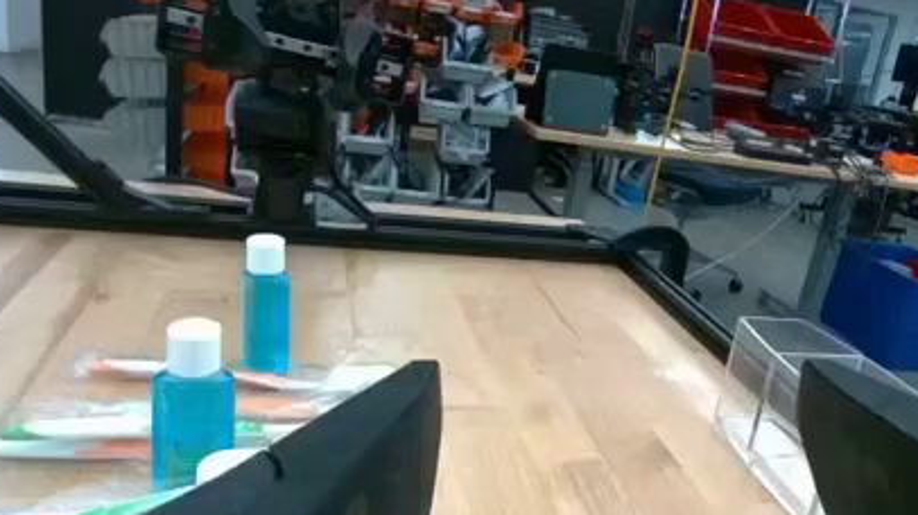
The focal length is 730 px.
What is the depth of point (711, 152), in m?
2.644
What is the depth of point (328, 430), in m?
0.079
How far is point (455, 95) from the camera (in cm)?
234.0
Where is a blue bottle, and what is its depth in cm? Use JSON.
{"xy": [191, 385], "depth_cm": 32.6}
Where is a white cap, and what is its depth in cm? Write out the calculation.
Location: (195, 335)
Opposite edges: (193, 319), (193, 376)
Span in the image = 376 - 319 = 57 px
True span ≈ 2.5 cm
Depth = focal length × true span / span in the image = 730 × 2.5 / 57 = 32.0 cm
